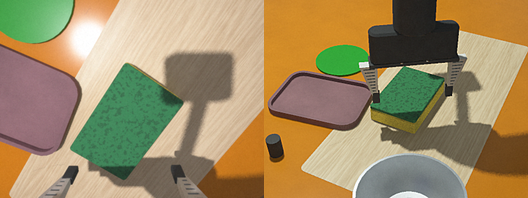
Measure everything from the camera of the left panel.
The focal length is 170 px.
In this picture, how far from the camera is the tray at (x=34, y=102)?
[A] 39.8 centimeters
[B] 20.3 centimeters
B

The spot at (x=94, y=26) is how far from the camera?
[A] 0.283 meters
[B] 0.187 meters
B

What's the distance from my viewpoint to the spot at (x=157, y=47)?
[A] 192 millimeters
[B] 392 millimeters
A

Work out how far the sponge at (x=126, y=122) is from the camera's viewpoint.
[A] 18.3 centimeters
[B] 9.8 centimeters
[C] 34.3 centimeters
A

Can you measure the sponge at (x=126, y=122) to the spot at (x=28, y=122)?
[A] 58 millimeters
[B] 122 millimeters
B

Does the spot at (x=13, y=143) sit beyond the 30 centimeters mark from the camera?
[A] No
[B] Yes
A

